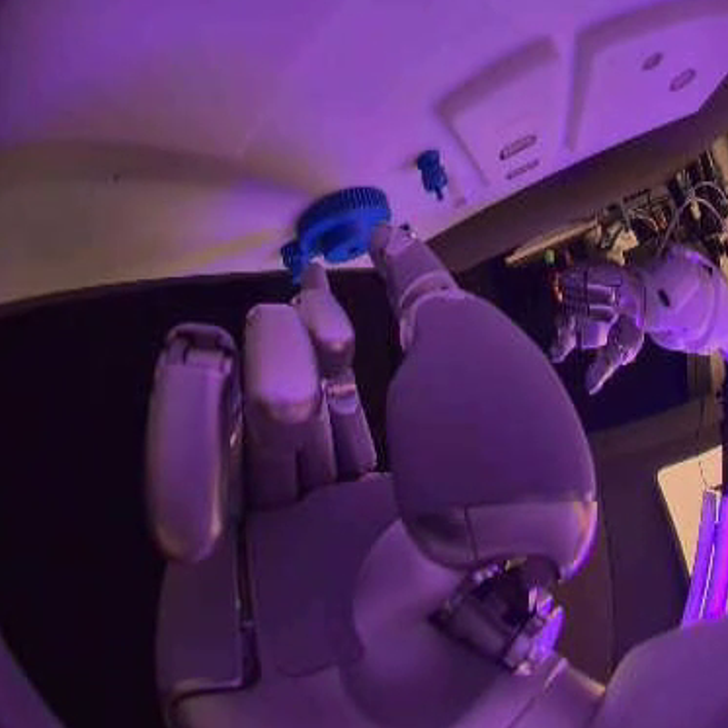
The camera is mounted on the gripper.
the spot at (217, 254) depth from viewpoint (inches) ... 5.5
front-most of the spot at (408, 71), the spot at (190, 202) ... spot at (408, 71)
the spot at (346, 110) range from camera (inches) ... 2.9
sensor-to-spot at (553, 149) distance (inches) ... 4.7
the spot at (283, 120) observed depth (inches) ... 2.7
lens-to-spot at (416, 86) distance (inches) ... 2.8
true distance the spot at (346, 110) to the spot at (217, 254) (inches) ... 4.3
